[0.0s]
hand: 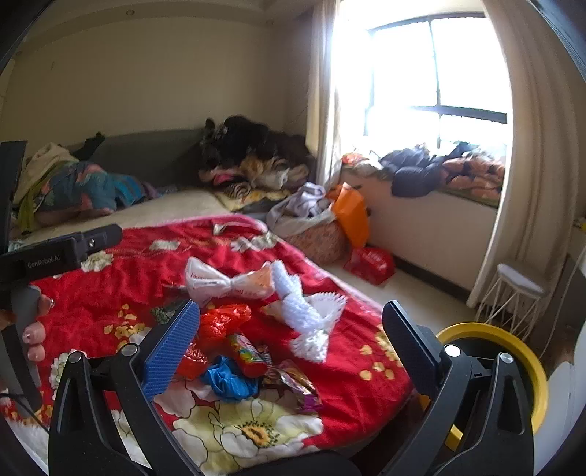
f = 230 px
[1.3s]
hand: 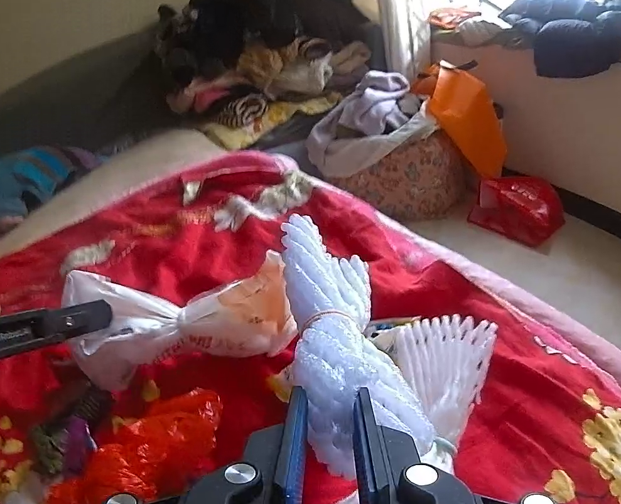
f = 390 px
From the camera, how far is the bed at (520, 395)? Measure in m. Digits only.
0.17

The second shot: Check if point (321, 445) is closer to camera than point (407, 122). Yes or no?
yes

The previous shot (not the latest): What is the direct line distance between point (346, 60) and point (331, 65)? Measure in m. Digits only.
0.26

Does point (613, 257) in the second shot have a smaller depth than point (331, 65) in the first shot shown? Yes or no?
yes

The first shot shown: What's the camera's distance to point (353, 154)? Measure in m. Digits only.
1.93

